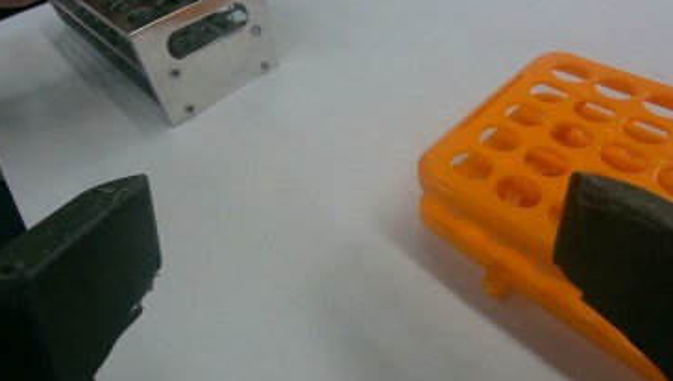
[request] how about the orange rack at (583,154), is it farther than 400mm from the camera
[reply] nope
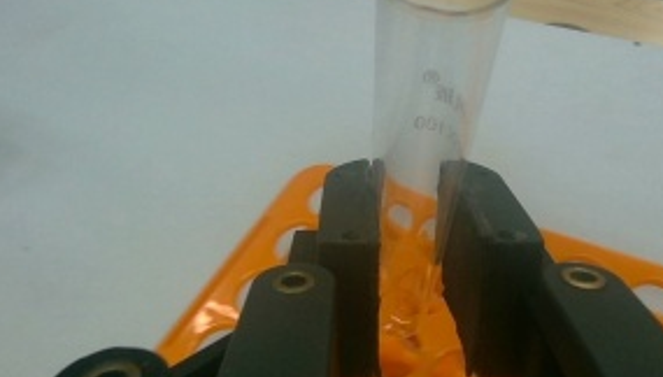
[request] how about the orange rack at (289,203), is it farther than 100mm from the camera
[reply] yep
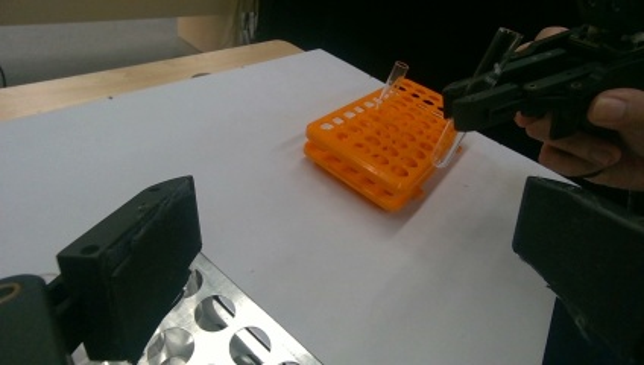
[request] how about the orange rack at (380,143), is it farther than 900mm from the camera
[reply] nope
